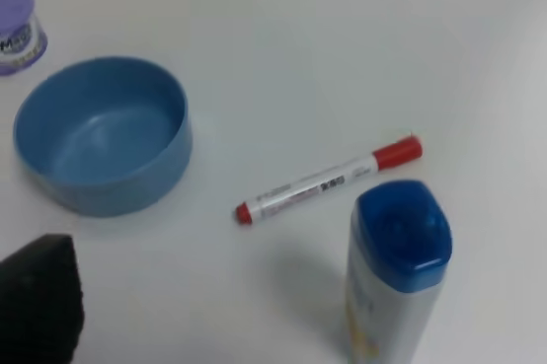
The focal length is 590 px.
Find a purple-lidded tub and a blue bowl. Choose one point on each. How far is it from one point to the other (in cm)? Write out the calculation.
Purple-lidded tub: at (18, 24), depth: about 45.8 cm
Blue bowl: at (100, 132), depth: about 44.2 cm
Difference in the image plane: about 10.7 cm
Depth difference = 45.8 - 44.2 = 1.6 cm
Straight-line distance = sqrt(difference in the image plane^2 + depth difference^2) = sqrt(10.7^2 + 1.6^2) = 10.8 cm
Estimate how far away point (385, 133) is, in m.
0.449
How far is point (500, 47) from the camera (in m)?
0.511
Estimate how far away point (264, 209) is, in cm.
39.1
